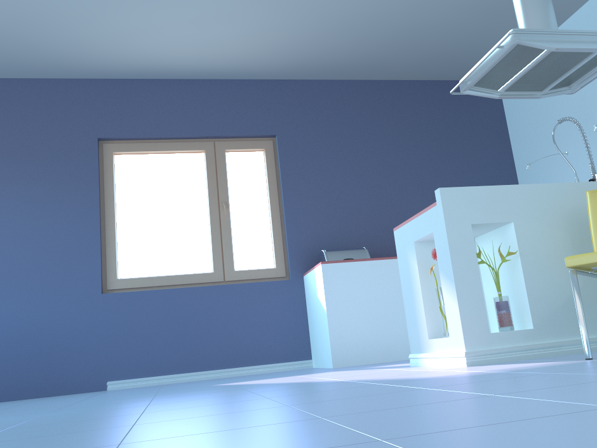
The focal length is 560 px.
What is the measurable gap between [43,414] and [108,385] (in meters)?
2.08

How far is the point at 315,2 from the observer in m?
3.96

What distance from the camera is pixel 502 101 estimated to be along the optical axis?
5.43 meters

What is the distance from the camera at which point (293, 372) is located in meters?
3.85

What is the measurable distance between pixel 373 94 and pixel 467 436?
4672mm

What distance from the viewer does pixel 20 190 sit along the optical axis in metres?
4.33

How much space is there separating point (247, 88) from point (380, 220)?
1.63 meters

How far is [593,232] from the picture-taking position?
2.41m

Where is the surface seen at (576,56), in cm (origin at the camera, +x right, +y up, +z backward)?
(154, 93, -312)

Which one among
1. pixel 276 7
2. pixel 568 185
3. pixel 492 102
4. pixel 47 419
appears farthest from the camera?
pixel 492 102

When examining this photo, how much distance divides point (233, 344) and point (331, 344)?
0.87 m

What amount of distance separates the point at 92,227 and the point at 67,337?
2.80ft

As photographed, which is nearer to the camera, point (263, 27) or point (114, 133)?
point (263, 27)

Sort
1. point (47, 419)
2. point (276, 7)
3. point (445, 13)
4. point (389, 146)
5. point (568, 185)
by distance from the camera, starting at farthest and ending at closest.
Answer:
1. point (389, 146)
2. point (445, 13)
3. point (276, 7)
4. point (568, 185)
5. point (47, 419)

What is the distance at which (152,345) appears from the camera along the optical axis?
426cm

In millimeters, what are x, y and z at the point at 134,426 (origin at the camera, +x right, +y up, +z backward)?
(-394, -487, -1355)

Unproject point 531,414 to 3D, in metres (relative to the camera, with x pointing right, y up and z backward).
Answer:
(0.37, -0.30, -0.89)

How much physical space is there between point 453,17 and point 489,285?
2.41 meters

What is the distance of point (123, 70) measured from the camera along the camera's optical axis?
4.59 metres

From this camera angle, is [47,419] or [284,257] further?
[284,257]

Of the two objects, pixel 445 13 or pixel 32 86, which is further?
pixel 32 86

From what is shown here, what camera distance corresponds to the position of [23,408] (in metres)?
2.73

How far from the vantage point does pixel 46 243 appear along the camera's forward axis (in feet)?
14.0
